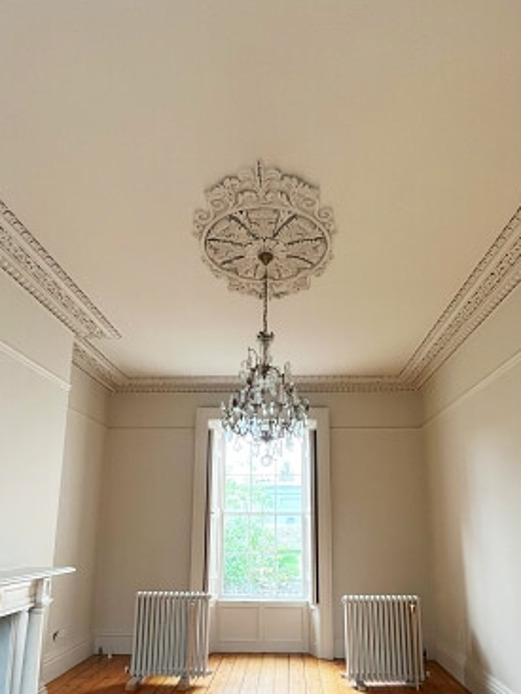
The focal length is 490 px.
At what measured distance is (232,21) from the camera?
1.93 metres

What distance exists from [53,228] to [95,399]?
106 inches

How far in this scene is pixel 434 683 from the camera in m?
3.79

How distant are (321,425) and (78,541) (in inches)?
111

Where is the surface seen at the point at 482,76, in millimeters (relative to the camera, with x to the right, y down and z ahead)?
(856, -1000, 2094)

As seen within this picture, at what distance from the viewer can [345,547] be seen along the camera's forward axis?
5.01 m

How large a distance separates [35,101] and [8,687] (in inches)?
118

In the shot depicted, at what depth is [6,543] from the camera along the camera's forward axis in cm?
294

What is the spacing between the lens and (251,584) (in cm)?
511

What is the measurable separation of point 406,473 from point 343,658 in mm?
2070

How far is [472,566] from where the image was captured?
3.77 meters

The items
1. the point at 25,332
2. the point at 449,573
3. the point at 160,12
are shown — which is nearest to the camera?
the point at 160,12

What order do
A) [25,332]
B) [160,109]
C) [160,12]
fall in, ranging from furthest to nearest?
1. [25,332]
2. [160,109]
3. [160,12]

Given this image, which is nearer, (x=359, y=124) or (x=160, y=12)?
(x=160, y=12)

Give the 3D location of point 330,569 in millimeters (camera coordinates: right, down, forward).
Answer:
(753, 2394, 4911)

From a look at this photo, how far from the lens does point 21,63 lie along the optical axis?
2.10 meters

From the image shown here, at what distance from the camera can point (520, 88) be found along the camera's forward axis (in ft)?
6.98

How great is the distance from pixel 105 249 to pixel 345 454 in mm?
3415

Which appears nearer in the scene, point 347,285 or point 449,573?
point 347,285

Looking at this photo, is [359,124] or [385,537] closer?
[359,124]

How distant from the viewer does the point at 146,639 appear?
4029mm

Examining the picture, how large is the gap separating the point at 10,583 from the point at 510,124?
3.24 meters

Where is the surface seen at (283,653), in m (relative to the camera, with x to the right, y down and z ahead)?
(0.25, 3.28, 4.77)
